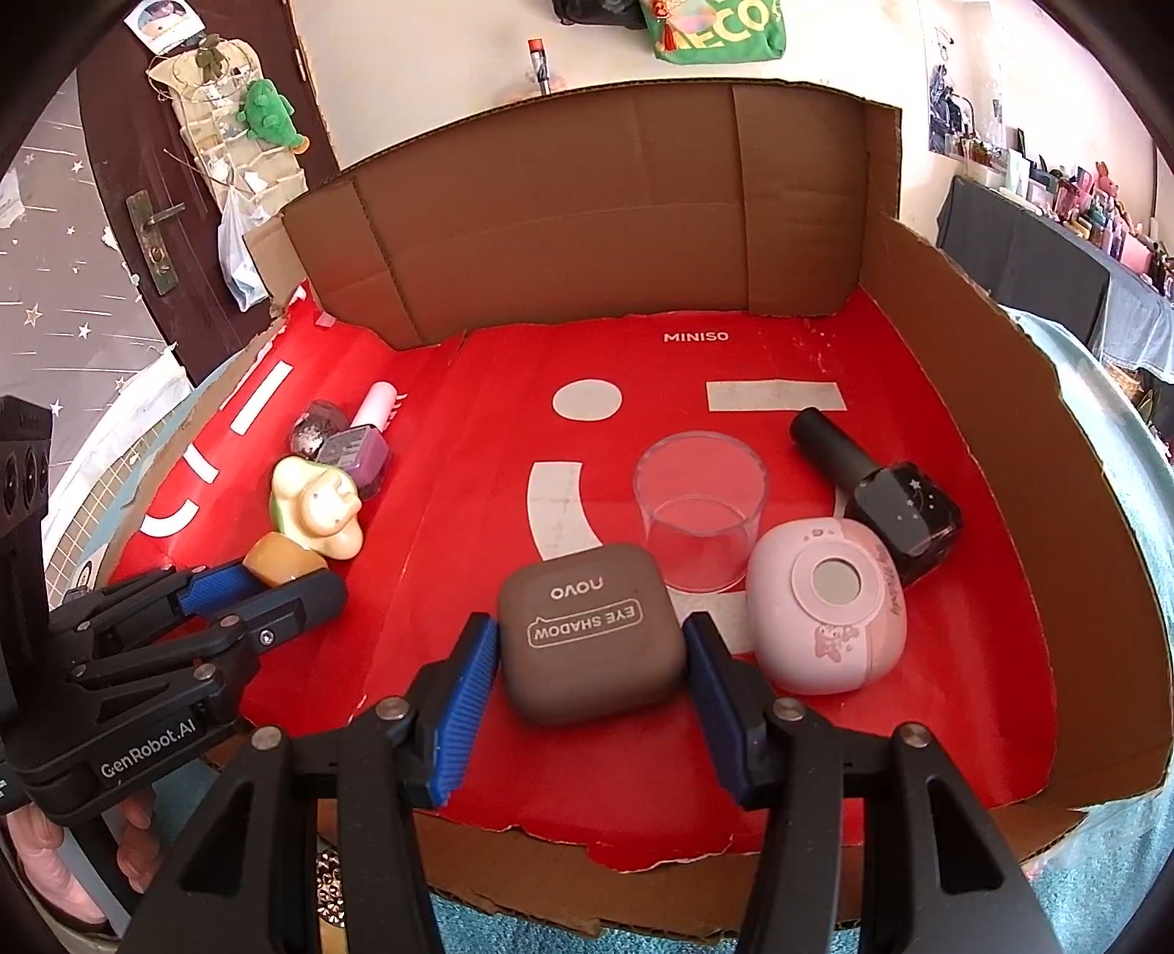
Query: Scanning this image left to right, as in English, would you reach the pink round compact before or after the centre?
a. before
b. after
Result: b
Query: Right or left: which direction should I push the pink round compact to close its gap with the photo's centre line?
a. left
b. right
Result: a
